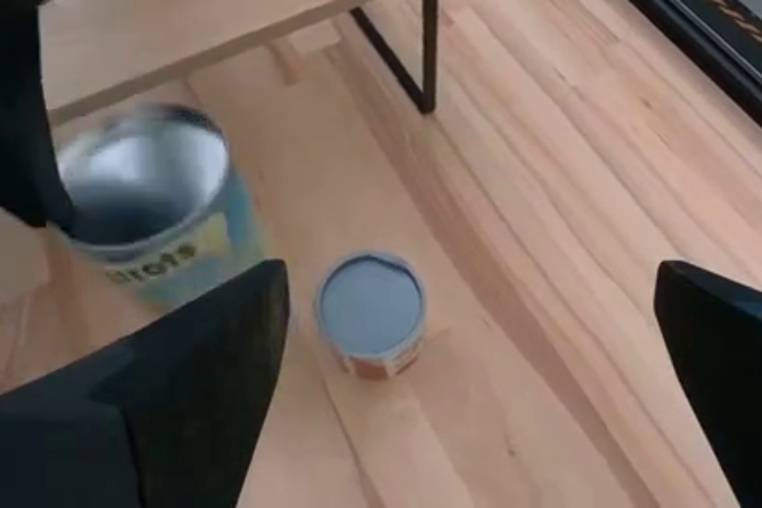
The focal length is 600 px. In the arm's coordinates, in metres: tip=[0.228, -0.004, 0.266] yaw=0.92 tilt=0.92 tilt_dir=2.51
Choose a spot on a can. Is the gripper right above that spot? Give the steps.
Can: at (165, 228)
Going straight down, the gripper lands at: (459, 471)
Offset right in the image ≈ -0.108 m
Offset up in the image ≈ 0.059 m
Image right, in the arm's axes = (cos(yaw), sin(yaw)) = (cos(0.92), sin(0.92)) = (0.606, 0.796)
Image up, in the arm's axes = (-sin(yaw), cos(yaw)) = (-0.796, 0.606)
Move = offset right * image right + offset up * image up = -0.108 * (0.606, 0.796) + 0.059 * (-0.796, 0.606) = (-0.112, -0.050) m
Goal = tip + move = (0.228, -0.004) + (-0.112, -0.050) = (0.116, -0.054) m
Length of the move = sqrt((-0.112)^2 + (-0.050)^2) = 0.123 m
Lined up (within 0.02 m)? 0.123 >= 0.02, so no
